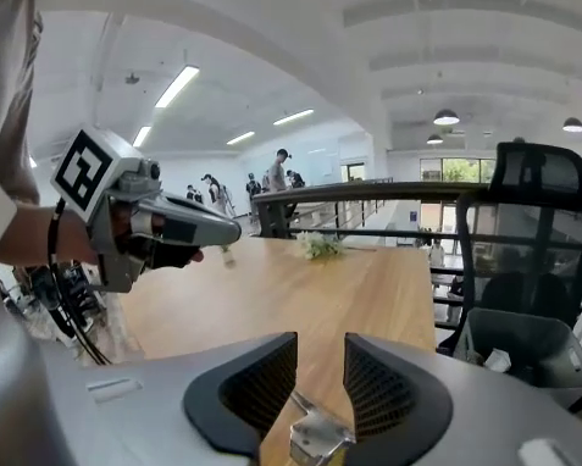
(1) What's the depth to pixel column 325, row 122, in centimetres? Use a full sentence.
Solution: Pixel column 325, row 122 appears at a camera distance of 513.4 cm.
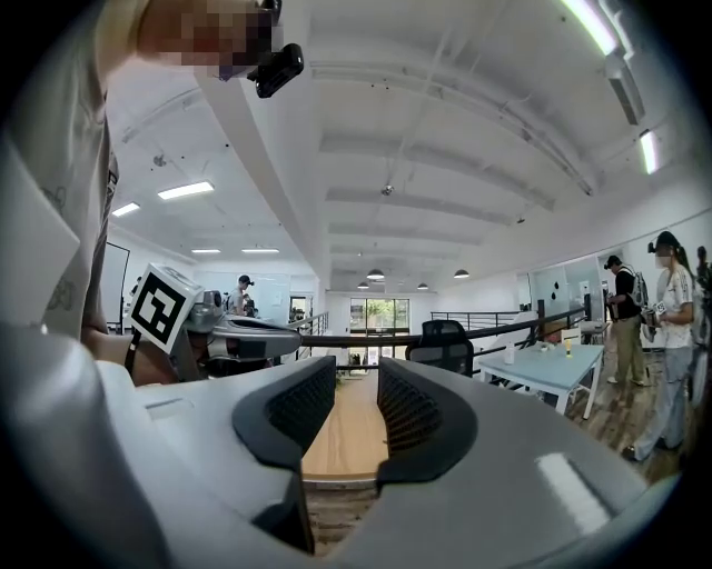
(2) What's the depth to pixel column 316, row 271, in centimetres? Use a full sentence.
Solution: Pixel column 316, row 271 appears at a camera distance of 451.7 cm.
